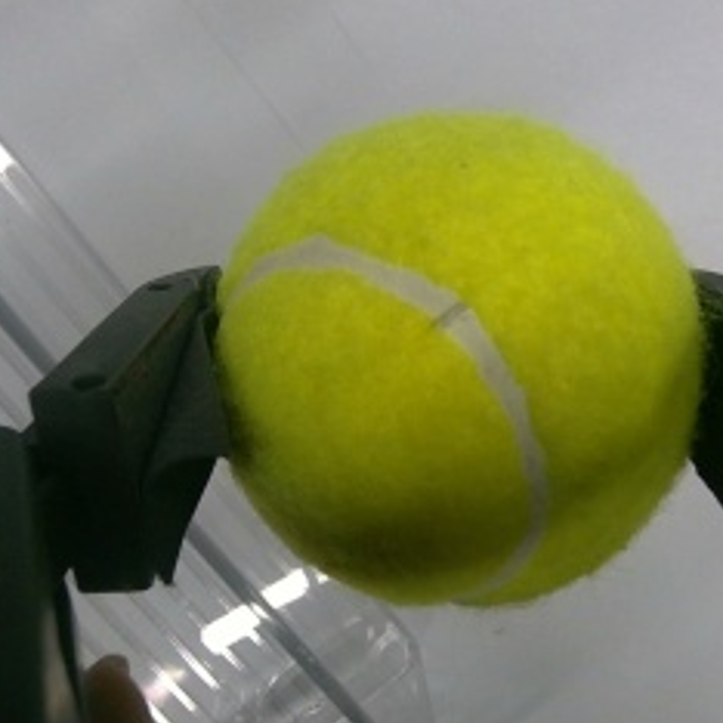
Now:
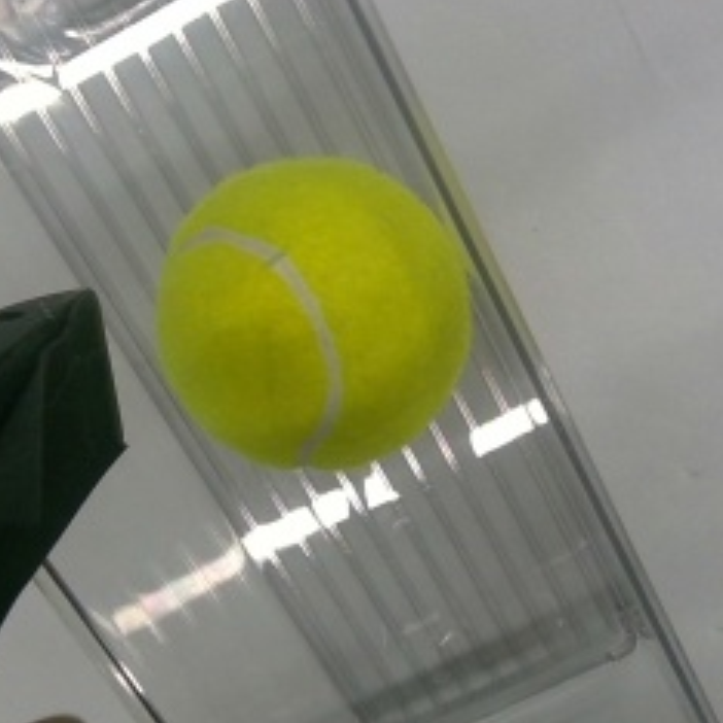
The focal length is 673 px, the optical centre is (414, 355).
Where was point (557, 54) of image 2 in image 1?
[203, 135]
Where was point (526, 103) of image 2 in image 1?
[185, 183]
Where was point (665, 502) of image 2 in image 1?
hidden
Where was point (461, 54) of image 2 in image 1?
[114, 150]
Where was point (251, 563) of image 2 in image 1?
hidden
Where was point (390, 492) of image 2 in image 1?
hidden
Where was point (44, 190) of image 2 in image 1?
out of view
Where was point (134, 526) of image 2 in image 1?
out of view
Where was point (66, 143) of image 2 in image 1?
out of view
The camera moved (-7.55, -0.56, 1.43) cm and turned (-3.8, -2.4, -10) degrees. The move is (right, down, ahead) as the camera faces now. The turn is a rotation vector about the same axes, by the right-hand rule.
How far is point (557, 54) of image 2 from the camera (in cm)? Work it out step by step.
In image 1: (203, 135)
Lens distortion: small
Corrected for the turn = (203, 135) rotated by (3.8, 2.4, 10) degrees = (274, 56)
Shift in x = 274 - 557 = -283 px
Pixels from centre = 274 - 414 = -140 px
Depth = (focal length × move right - pixels from centre × move ahead) / shift = (673 × (-7.55) - (-140) × 1.43) / (-283) = (-5081.15 - (-200.2)) / (-283) = -4880.95 / (-283) = 17.2 cm
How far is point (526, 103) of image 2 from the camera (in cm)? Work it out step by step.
In image 1: (185, 183)
Lens distortion: small
Corrected for the turn = (185, 183) rotated by (3.8, 2.4, 10) degrees = (249, 102)
Shift in x = 249 - 526 = -277 px
Pixels from centre = 249 - 414 = -165 px
Depth = (focal length × move right - pixels from centre × move ahead) / shift = (673 × (-7.55) - (-165) × 1.43) / (-277) = (-5081.15 - (-235.95)) / (-277) = -4845.2 / (-277) = 17.5 cm
